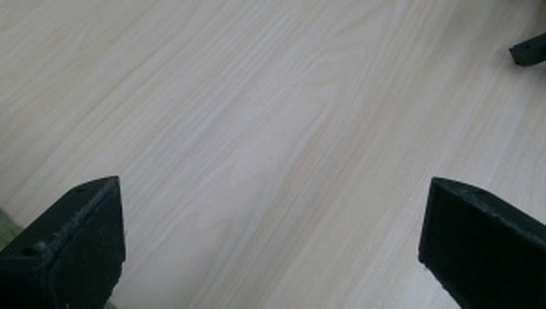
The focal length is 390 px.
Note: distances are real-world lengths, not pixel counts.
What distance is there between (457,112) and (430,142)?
36 mm

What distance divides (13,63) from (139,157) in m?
0.139

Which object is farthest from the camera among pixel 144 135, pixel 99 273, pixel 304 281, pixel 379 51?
pixel 379 51

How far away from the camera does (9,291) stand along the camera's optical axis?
5.9 cm

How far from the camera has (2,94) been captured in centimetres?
28.4

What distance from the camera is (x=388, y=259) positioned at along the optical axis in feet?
0.823

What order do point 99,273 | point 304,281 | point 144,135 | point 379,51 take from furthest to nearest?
point 379,51 > point 144,135 > point 304,281 > point 99,273

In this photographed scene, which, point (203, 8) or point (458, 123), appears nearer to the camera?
point (458, 123)

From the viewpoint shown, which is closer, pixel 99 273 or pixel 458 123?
pixel 99 273

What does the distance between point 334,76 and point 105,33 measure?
190 millimetres

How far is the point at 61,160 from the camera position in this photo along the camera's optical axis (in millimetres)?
263

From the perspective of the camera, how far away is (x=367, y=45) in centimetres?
32.6

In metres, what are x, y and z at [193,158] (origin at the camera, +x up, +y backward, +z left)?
(-0.003, -0.271, 0.056)

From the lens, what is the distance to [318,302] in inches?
9.29

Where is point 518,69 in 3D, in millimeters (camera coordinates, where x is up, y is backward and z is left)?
(66, -326, -191)

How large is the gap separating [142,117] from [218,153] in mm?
64

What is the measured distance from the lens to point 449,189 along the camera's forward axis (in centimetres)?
9.1

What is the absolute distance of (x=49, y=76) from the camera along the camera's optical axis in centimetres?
29.4

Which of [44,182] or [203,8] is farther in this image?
[203,8]

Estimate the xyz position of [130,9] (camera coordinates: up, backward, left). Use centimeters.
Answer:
(12.3, -32.9, 12.2)

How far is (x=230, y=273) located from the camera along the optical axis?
0.784 feet

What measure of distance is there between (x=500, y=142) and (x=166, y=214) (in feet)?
0.794

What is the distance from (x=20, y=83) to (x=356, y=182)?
10.41 inches
